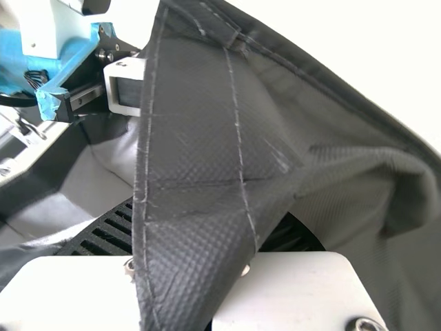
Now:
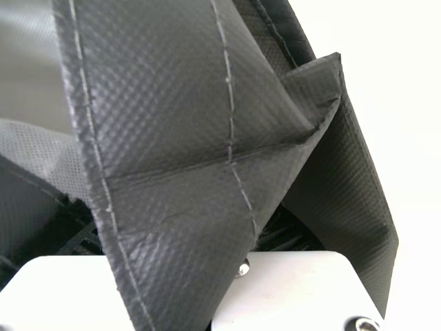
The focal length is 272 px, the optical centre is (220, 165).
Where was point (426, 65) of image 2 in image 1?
out of view
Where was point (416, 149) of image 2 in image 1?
out of view
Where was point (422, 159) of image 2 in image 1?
out of view
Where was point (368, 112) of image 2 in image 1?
out of view
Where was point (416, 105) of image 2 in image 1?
out of view
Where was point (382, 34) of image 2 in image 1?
out of view
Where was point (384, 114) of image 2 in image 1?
out of view
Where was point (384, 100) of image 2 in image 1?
out of view
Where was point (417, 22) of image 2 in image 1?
out of view
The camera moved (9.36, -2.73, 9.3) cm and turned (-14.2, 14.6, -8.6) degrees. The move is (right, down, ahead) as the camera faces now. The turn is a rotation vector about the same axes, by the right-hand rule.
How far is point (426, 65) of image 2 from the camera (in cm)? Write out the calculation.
Match in image 1: out of view, so can't triangulate
Estimated depth ≈ 24.4 cm
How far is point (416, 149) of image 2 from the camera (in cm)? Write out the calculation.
Match in image 1: out of view, so can't triangulate
Estimated depth ≈ 31.8 cm
